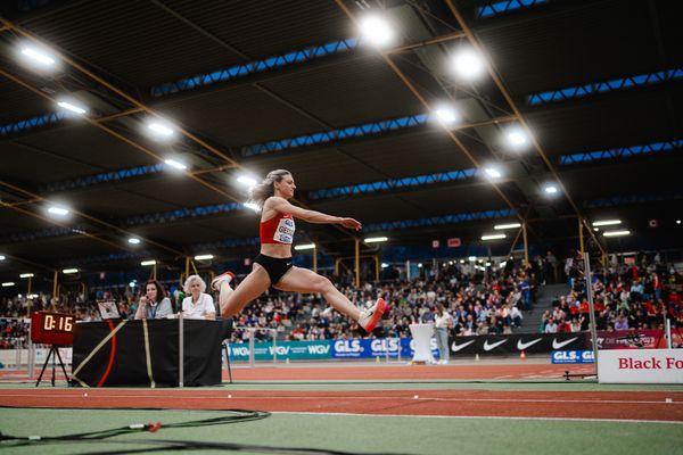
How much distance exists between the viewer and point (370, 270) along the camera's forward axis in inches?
1636

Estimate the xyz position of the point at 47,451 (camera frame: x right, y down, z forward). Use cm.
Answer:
(-148, 112, 333)

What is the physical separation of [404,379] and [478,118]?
13441mm

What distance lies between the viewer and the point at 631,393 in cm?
640

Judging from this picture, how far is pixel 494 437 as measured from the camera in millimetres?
3512

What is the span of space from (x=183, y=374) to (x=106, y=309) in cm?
211

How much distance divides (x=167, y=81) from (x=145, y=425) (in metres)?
18.5

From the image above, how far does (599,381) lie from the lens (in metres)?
8.09

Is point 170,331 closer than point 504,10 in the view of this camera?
Yes

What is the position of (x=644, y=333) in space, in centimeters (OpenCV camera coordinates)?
(744, 261, 1623)

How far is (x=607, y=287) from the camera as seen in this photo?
26.8m

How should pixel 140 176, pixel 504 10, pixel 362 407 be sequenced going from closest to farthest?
pixel 362 407, pixel 504 10, pixel 140 176

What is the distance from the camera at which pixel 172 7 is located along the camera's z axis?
16812 millimetres

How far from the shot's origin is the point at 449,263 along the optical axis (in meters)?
37.8

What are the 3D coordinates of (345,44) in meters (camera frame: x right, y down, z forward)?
(0.11, -5.20, 18.81)

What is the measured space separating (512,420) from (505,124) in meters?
20.2

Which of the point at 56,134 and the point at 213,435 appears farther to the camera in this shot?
the point at 56,134

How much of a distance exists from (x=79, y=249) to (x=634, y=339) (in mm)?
38728

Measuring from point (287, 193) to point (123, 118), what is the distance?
18.7 m

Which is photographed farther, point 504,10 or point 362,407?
point 504,10

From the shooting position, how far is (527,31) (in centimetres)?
1727

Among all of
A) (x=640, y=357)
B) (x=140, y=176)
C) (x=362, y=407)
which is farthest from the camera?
(x=140, y=176)

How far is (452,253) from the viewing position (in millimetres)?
40219
